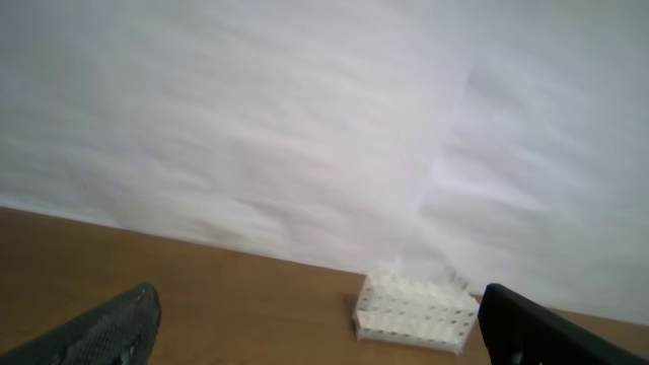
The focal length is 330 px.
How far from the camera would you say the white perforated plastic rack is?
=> About 51.5cm.
